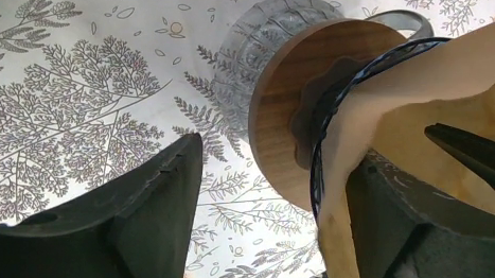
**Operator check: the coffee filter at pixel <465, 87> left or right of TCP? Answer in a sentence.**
To center on the coffee filter at pixel <465, 87>, the arm must translate right.

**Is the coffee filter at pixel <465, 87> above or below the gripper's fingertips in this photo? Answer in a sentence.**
In the photo, the coffee filter at pixel <465, 87> is above the gripper's fingertips.

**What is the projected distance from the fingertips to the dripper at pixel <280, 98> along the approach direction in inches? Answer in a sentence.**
The dripper at pixel <280, 98> lies ahead of the gripper tips, along the gripper axis, by 1.5 in.

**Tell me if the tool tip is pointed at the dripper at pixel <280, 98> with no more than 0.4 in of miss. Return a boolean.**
false

